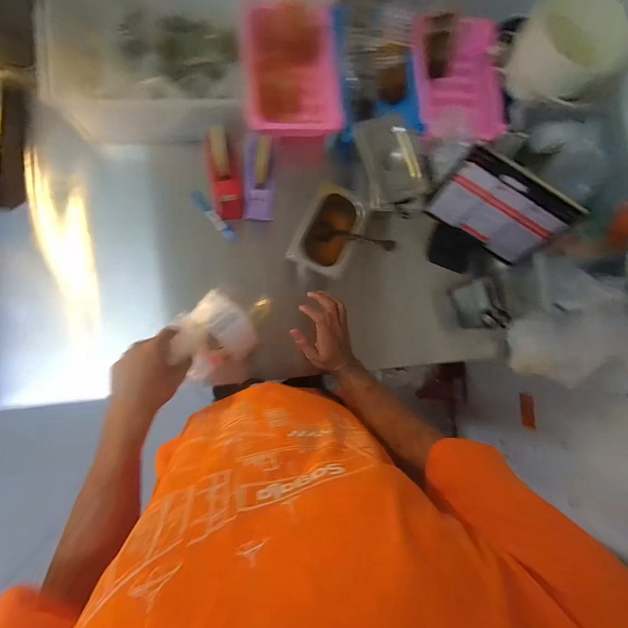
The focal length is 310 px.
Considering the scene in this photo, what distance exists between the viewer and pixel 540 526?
0.848ft

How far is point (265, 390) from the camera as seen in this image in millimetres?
446

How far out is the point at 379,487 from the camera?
0.238 metres

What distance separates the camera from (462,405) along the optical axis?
1450mm

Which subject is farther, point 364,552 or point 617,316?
point 617,316

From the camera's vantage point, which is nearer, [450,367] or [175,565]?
[175,565]

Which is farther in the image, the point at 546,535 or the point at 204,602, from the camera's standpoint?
the point at 546,535

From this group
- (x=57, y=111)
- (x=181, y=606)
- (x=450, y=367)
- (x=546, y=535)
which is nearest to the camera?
(x=181, y=606)

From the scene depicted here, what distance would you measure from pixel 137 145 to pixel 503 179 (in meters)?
0.766

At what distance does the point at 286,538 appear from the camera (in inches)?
8.41

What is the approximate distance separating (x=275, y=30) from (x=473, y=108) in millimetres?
497

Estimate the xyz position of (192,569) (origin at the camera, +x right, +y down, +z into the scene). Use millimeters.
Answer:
(-80, 168, 207)

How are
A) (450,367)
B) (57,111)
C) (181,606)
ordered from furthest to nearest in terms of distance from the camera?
(450,367) → (57,111) → (181,606)

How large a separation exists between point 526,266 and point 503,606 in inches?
26.06

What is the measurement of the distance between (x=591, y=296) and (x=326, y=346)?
2.053 ft

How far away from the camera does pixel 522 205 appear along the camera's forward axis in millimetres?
603

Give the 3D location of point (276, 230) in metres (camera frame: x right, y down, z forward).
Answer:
(-0.094, -0.210, 0.785)

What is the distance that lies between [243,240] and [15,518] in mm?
1996

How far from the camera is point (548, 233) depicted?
61.4 centimetres

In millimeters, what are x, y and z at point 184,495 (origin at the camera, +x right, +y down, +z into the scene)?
(-111, 156, 268)

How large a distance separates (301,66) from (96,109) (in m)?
0.436

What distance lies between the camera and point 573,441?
0.941 meters

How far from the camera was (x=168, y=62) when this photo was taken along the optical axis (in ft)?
2.299
